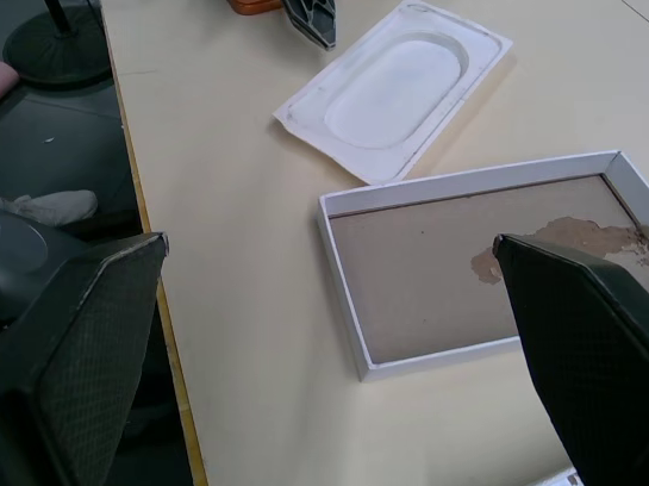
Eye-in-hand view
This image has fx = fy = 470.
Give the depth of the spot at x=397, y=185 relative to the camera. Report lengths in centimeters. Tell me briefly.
The estimated depth of the spot at x=397, y=185 from the camera is 25.6 centimeters.

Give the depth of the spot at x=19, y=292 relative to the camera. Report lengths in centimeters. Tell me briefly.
The estimated depth of the spot at x=19, y=292 from the camera is 33.9 centimeters.

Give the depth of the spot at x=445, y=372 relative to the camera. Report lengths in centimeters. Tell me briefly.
The estimated depth of the spot at x=445, y=372 from the camera is 21.6 centimeters.

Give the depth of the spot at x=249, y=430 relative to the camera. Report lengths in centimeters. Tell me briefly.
The estimated depth of the spot at x=249, y=430 from the camera is 20.5 centimeters.

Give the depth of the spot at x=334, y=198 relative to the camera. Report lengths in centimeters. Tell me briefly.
The estimated depth of the spot at x=334, y=198 from the camera is 25.5 centimeters.

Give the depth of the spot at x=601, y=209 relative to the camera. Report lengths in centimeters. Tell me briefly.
The estimated depth of the spot at x=601, y=209 from the camera is 27.4 centimeters.

